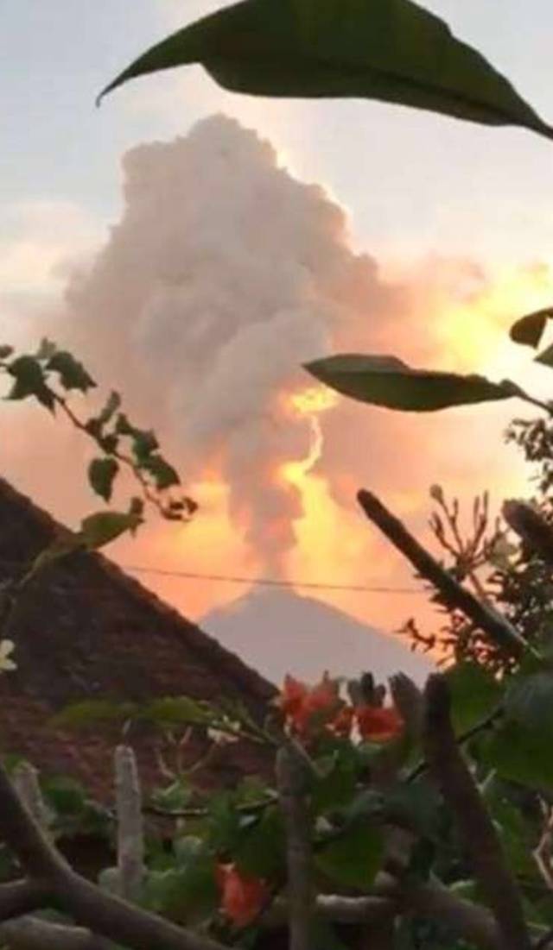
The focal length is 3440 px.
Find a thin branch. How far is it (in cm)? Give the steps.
Pixel: (441, 576)
Endpoints: (359, 497), (518, 652)
Size in the image = sqrt((518 - 359)^2 + (652 - 497)^2) = 222 px
Real size: about 24.0 cm
Depth = focal length * real size / size in the image = 3440 * 24.0 / 222 = 371.9 cm
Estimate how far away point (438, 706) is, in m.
3.397
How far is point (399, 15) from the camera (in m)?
3.411
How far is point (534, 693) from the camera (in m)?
3.690
